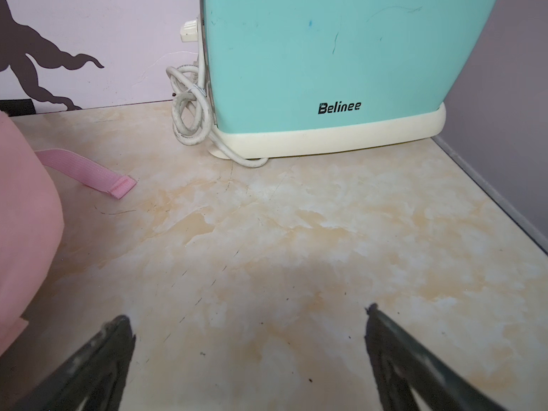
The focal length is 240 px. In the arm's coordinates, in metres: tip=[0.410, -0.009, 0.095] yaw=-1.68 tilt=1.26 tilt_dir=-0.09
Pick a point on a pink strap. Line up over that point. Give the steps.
Pink strap: pixel (96, 176)
Where the gripper would land: (256, 374)
Error right in the image ≈ -0.180 m
Error up in the image ≈ 0.172 m
Image right, in the arm's axes = (cos(yaw), sin(yaw)) = (cos(-1.68), sin(-1.68)) = (-0.109, -0.994)
Image up, in the arm's axes = (-sin(yaw), cos(yaw)) = (0.994, -0.109)
Move = error right × image right + error up × image up = -0.180 × (-0.109, -0.994) + 0.172 × (0.994, -0.109) = (0.191, 0.160) m
New position = tip + move = (0.410, -0.009) + (0.191, 0.160) = (0.601, 0.151) m
Length of the move = √(0.191² + 0.160²) = 0.249 m
Lined up before moving (within 0.02 m)? 0.249 ≥ 0.02, so no
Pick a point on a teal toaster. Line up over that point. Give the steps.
Teal toaster: pixel (321, 70)
Where the gripper would land: (256, 374)
Error right in the image ≈ 0.066 m
Error up in the image ≈ 0.198 m
Image right, in the arm's axes = (cos(yaw), sin(yaw)) = (cos(-1.68), sin(-1.68)) = (-0.109, -0.994)
Image up, in the arm's axes = (-sin(yaw), cos(yaw)) = (0.994, -0.109)
Move = error right × image right + error up × image up = 0.066 × (-0.109, -0.994) + 0.198 × (0.994, -0.109) = (0.190, -0.087) m
New position = tip + move = (0.410, -0.009) + (0.190, -0.087) = (0.600, -0.096) m
Length of the move = √(0.190² + (-0.087)²) = 0.209 m
Lined up before moving (within 0.02 m)? 0.209 ≥ 0.02, so no
